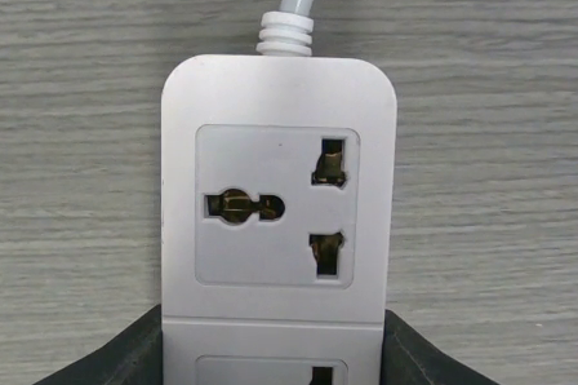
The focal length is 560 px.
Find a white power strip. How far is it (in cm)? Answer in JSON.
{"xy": [279, 122], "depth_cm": 11.4}
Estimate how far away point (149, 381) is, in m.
0.12
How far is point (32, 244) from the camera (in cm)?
16.8
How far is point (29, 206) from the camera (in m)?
0.17
